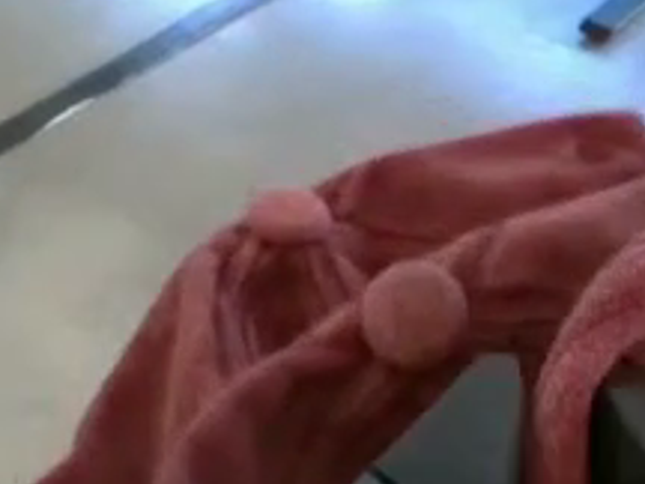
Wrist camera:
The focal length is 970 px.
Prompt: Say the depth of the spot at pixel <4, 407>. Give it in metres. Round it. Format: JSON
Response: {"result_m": 1.5}

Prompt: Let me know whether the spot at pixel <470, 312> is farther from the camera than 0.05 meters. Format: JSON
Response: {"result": true}

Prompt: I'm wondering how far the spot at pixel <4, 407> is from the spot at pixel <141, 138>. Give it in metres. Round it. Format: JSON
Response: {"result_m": 0.7}

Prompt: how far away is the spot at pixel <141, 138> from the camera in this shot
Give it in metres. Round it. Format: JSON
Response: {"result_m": 1.9}

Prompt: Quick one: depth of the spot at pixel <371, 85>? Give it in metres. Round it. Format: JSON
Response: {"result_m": 2.1}

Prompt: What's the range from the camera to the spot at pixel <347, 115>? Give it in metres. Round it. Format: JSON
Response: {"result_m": 2.0}

